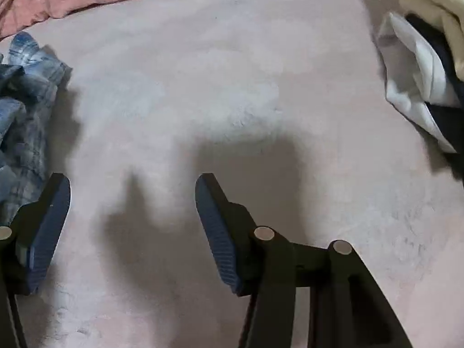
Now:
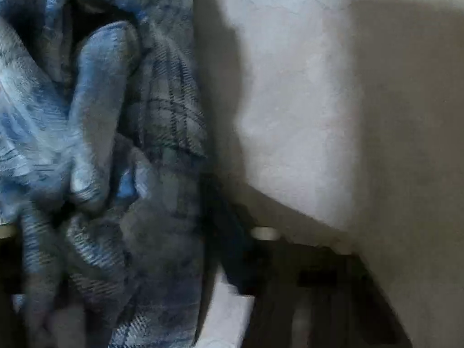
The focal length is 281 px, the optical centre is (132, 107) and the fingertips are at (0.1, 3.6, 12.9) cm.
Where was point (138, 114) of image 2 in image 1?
[21, 148]
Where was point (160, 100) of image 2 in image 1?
[29, 146]
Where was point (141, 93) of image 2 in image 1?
[24, 139]
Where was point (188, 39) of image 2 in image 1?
[47, 118]
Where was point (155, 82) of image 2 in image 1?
[29, 136]
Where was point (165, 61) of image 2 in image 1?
[35, 127]
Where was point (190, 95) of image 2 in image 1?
[42, 148]
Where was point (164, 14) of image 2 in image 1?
[39, 101]
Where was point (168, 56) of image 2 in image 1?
[36, 125]
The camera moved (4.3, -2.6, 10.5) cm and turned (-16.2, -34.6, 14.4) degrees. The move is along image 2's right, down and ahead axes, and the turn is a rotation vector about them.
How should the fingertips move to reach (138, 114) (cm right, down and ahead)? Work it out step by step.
In image 1: (21, 148)
Lens distortion: too large to triangulate
Depth by eye ≈ 11.0 cm
Right of the camera = (x − centre x) × depth / focal length = (138 − 132) × 11.0 / 281 = 0.2 cm
Down from the camera = (y − centre y) × depth / focal length = (114 − 107) × 11.0 / 281 = 0.3 cm
Offset = (right, down, depth) − fingertips = (0.2, 0.3, 11.0) − (0.1, 3.6, 12.9) = (0.1, -3.3, -1.9) cm
If I closed now, would that point be between the fingertips? no
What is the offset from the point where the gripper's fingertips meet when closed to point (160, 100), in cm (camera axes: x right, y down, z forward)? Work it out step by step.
In image 1: (29, 146)
Lens distortion: too large to triangulate
Depth by eye ≈ 11.4 cm
Right of the camera = (x − centre x) × depth / focal length = (160 − 132) × 11.4 / 281 = 1.1 cm
Down from the camera = (y − centre y) × depth / focal length = (100 − 107) × 11.4 / 281 = -0.3 cm
Offset = (right, down, depth) − fingertips = (1.1, -0.3, 11.4) − (0.1, 3.6, 12.9) = (1.0, -3.9, -1.5) cm
If I closed now, would that point be between the fingertips? no
